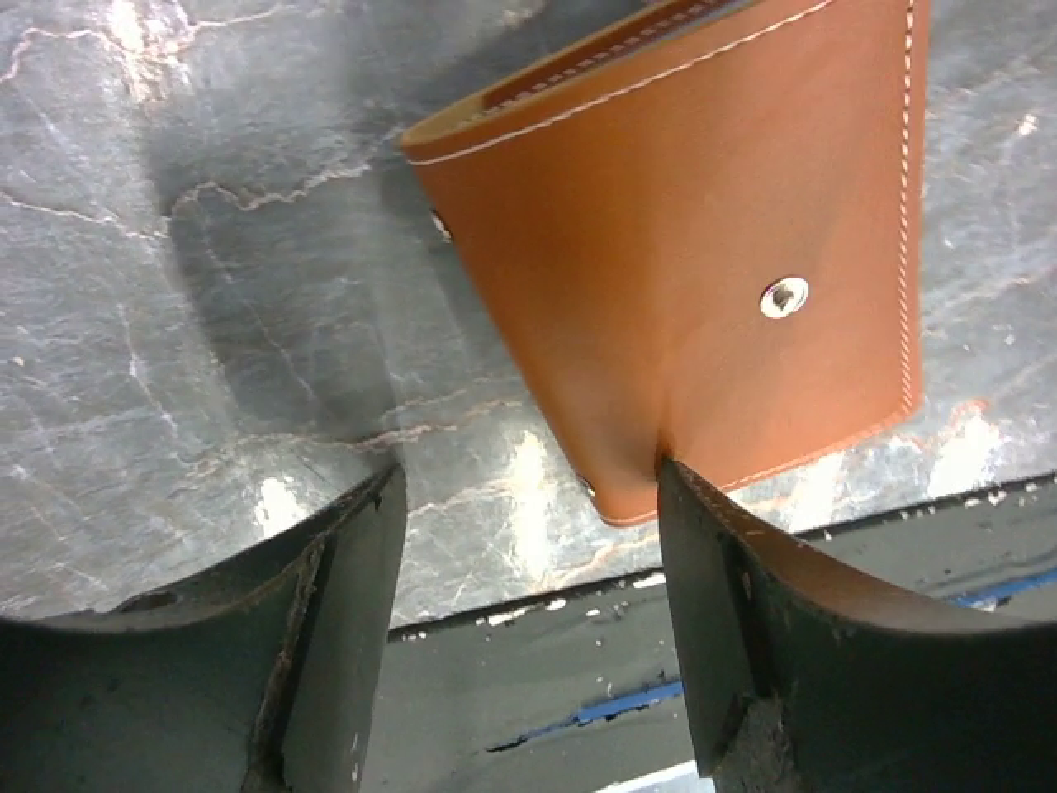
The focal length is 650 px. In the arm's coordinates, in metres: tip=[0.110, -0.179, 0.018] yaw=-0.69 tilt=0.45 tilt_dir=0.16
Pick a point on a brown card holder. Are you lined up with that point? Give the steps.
Brown card holder: at (681, 213)
Where the gripper would land: (515, 454)
Offset right in the picture ~ 0.021 m
Offset up in the picture ~ 0.064 m
Picture right, in the arm's axes = (cos(yaw), sin(yaw)) = (cos(-0.69), sin(-0.69)) = (0.771, -0.637)
Picture up, in the arm's axes = (-sin(yaw), cos(yaw)) = (0.637, 0.771)
Move = offset right * picture right + offset up * picture up = 0.021 * (0.771, -0.637) + 0.064 * (0.637, 0.771) = (0.057, 0.036) m
Target = tip + move = (0.110, -0.179) + (0.057, 0.036) = (0.167, -0.143) m
Length of the move = sqrt(0.057**2 + 0.036**2) = 0.067 m
Lined up (within 0.02 m)? 0.067 >= 0.02, so no
